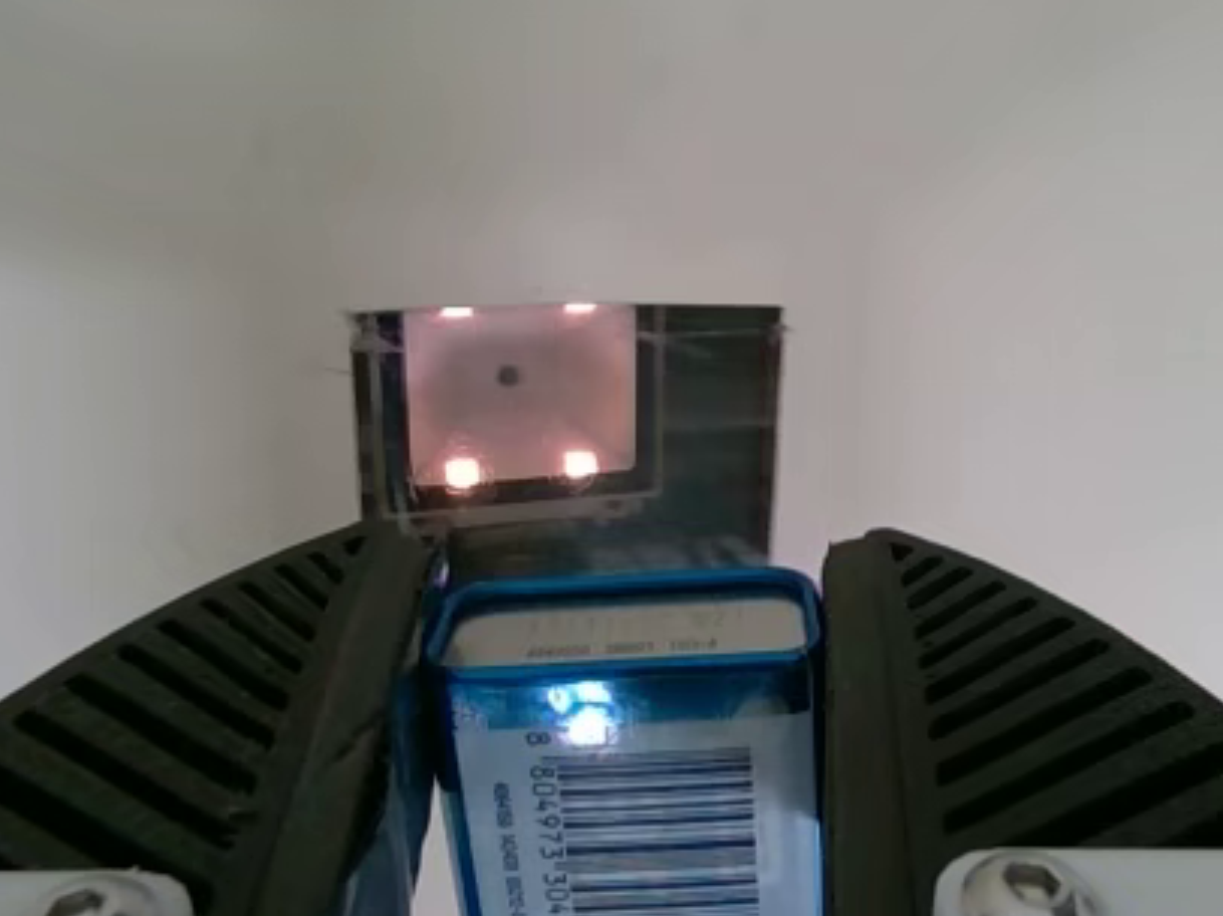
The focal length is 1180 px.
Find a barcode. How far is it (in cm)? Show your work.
Location: (661, 827)
Opposite edges: (566, 862), (756, 853)
Size in pixels = √((756 - 566)² + (862 - 853)²) = 190 px
True size ≈ 1.8 cm
Distance from the camera = focal length × true size / size in pixels = 1180 × 1.8 / 190 = 11.2 cm
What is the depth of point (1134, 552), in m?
0.24
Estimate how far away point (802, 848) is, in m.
0.11
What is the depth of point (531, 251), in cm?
18.2
